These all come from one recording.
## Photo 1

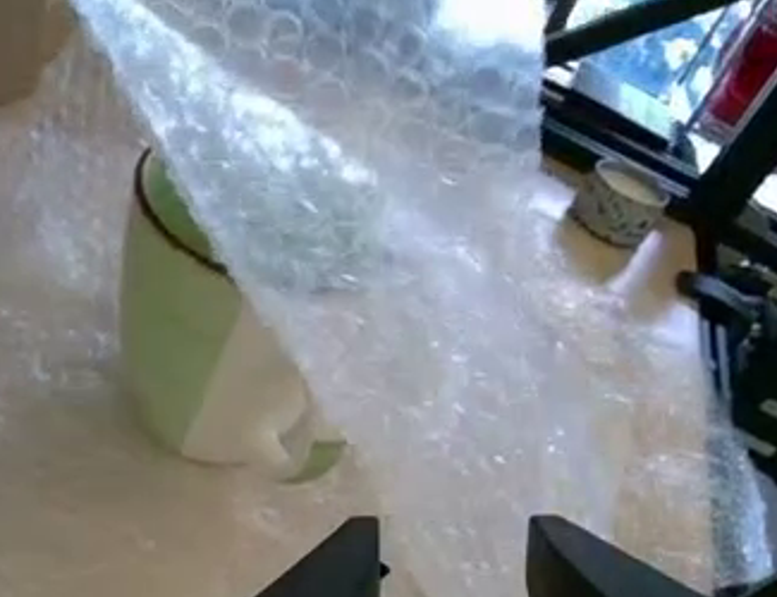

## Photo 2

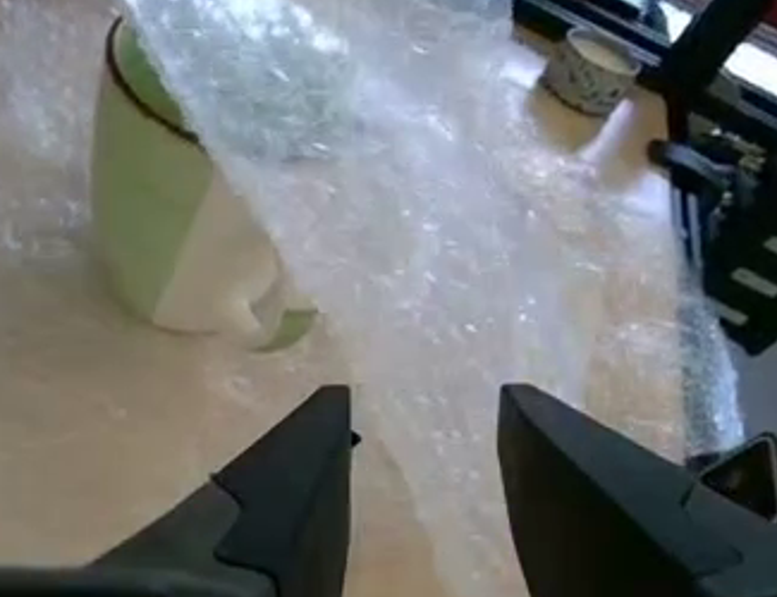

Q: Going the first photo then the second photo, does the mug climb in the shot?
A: yes
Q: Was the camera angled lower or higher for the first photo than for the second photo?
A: higher
